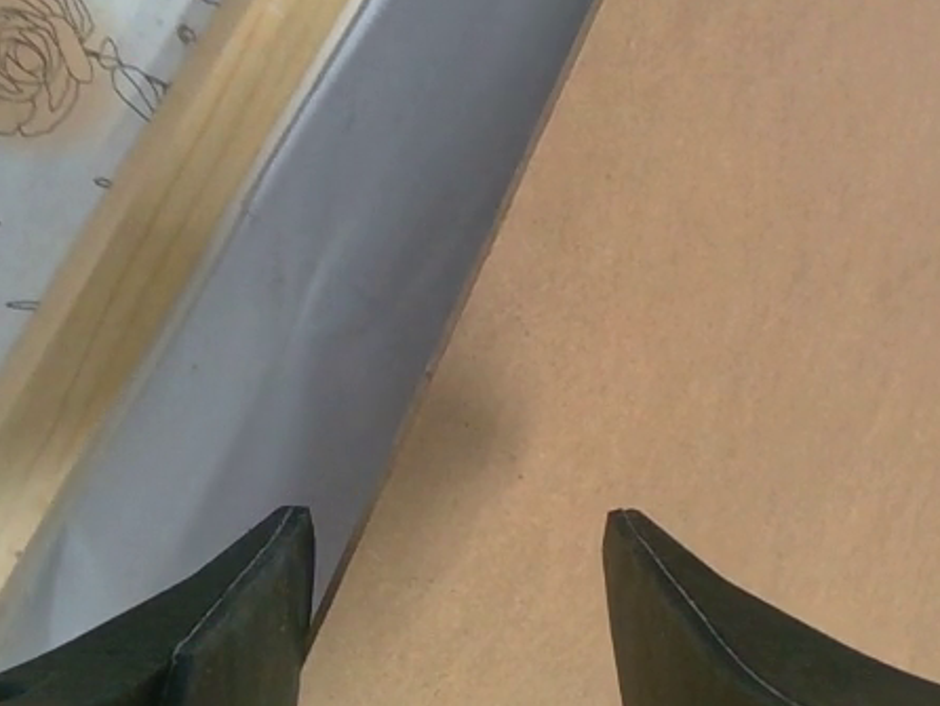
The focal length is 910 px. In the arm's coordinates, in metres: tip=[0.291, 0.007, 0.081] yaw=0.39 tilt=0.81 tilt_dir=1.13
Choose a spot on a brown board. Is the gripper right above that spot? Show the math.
Brown board: pixel (770, 346)
Where the gripper would land: (274, 398)
Gap right in the image ≈ 0.144 m
Gap up in the image ≈ -0.007 m (measured parallel to the ground, though from here the point appears above the landing spot)
Image right, in the arm's axes = (cos(yaw), sin(yaw)) = (cos(0.39), sin(0.39)) = (0.925, 0.380)
Image up, in the arm's axes = (-sin(yaw), cos(yaw)) = (-0.380, 0.925)
Move = gap right × image right + gap up × image up = 0.144 × (0.925, 0.380) + (-0.007) × (-0.380, 0.925) = (0.136, 0.048) m
Goal = tip + move = (0.291, 0.007) + (0.136, 0.048) = (0.427, 0.055) m
Distance to move = √(0.136² + 0.048²) = 0.144 m
Lined up (within 0.02 m)? 0.144 ≥ 0.02, so no
